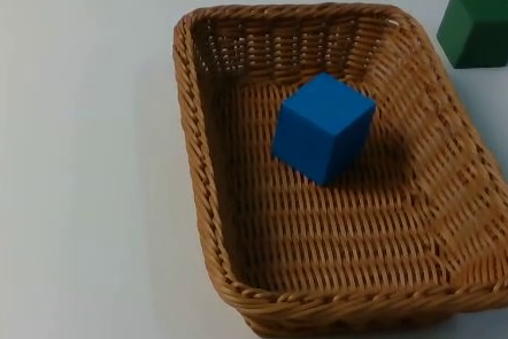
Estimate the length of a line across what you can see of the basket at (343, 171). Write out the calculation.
Real span ≈ 20.1 cm
Endpoints: (193, 182), (483, 145)
Apparent span = √((483 − 193)² + (182 − 145)²) = 292 px
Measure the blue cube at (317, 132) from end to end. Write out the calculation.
Real span ≈ 7.3 cm
Endpoints: (295, 170), (346, 84)
Apparent span = √((346 − 295)² + (170 − 84)²) = 100 px
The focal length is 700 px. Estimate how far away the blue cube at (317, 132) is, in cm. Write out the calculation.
Depth = focal length × real span / apparent span = 700 × 7.3 / 100 = 51.1 cm
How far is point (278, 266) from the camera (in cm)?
48.8
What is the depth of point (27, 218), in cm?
52.3
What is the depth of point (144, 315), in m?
0.472
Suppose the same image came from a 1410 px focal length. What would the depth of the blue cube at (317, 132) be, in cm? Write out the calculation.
Depth = focal length × real span / apparent span = 1410 × 7.3 / 100 = 102.9 cm
